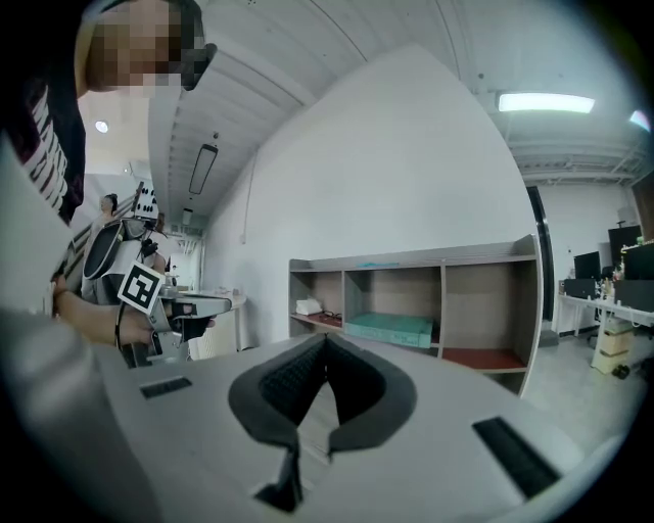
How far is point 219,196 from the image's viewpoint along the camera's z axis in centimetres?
265.5

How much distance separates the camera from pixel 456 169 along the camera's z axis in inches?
15.77

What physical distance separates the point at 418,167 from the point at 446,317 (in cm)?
55.0

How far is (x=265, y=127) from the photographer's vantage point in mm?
1351

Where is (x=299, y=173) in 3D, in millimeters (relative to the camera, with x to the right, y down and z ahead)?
(-181, -586, 962)

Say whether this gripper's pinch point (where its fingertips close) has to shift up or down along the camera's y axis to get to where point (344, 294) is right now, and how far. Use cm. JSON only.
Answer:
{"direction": "down", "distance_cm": 6.9}

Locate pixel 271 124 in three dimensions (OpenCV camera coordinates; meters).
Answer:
(-0.609, -1.490, 1.320)

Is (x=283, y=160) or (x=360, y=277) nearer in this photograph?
(x=360, y=277)

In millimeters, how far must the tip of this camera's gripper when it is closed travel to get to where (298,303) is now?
623

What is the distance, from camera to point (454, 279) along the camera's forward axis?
40.2 centimetres

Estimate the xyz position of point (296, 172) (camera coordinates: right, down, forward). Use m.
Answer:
(-0.208, -0.610, 0.985)

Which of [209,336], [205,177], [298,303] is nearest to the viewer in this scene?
[298,303]

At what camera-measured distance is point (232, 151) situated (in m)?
1.621

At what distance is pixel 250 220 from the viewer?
1408 mm

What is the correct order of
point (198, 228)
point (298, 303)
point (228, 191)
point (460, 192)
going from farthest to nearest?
point (198, 228) → point (228, 191) → point (298, 303) → point (460, 192)

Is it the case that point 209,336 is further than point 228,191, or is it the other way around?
point 228,191

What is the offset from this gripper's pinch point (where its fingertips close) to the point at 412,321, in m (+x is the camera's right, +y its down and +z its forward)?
(0.277, 0.143, 0.322)

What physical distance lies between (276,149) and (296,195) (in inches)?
30.28

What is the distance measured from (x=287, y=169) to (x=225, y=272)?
1.590 metres

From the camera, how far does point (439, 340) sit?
12.29 inches

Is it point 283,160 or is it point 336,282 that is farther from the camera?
point 283,160

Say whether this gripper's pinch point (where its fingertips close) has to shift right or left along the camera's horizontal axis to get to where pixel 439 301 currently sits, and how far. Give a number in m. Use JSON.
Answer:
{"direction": "right", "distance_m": 0.374}

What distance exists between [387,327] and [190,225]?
5.423 m

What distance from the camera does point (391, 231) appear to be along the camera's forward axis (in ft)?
1.809

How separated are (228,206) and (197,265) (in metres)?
3.368

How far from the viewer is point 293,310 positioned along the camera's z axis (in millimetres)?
707

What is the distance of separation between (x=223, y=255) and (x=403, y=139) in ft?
7.864
